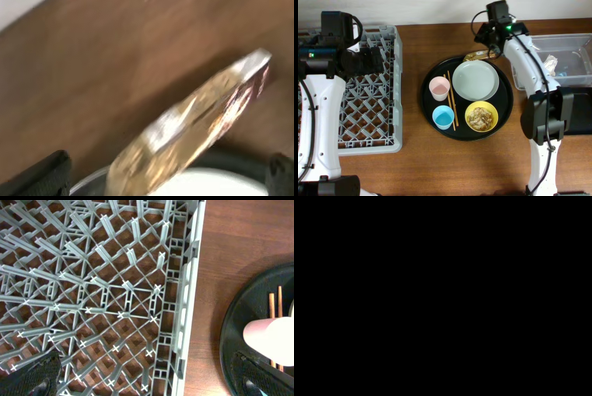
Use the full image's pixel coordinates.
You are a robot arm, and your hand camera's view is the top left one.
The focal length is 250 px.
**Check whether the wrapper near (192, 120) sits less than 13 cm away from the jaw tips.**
Yes

